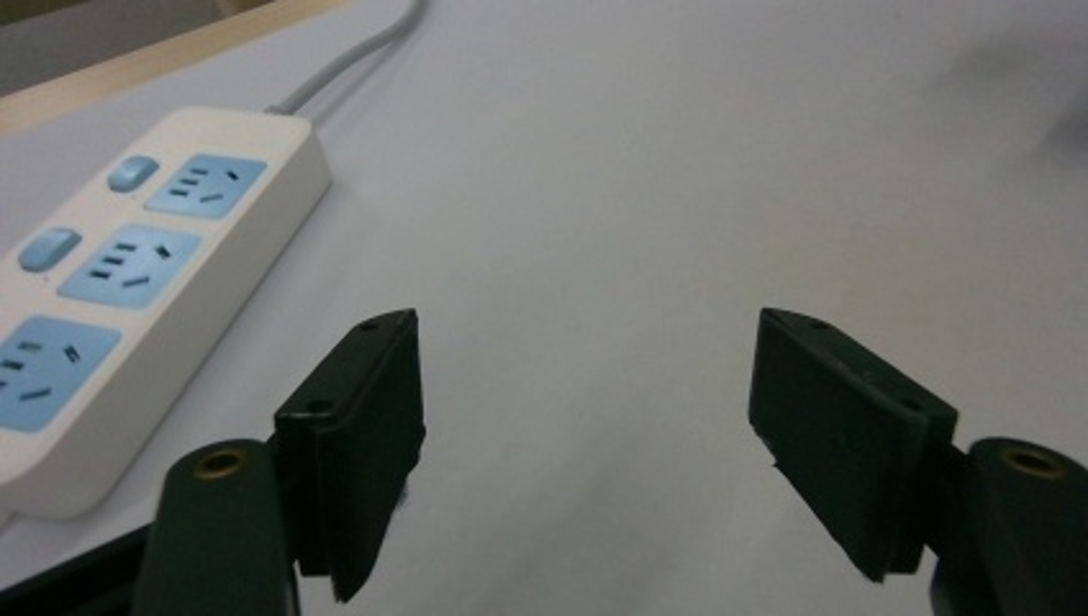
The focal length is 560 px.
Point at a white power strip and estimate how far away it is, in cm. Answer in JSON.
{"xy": [129, 278], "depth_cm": 18.0}
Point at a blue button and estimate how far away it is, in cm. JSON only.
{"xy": [50, 247], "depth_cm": 18.7}
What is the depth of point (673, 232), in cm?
23.7
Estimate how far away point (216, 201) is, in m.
0.204
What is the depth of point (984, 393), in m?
0.185
